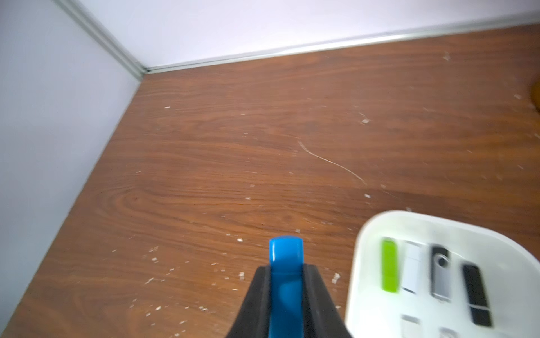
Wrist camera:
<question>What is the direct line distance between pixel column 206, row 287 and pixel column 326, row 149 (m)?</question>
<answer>approx. 0.300 m</answer>
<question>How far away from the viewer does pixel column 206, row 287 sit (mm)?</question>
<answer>approx. 305 mm</answer>
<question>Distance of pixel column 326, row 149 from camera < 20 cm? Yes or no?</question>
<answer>no</answer>
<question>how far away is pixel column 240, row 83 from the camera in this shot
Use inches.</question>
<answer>approx. 19.6 in</answer>
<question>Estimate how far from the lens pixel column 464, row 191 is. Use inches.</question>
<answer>approx. 10.6 in</answer>
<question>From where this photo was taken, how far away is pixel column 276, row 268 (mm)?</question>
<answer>approx. 89 mm</answer>
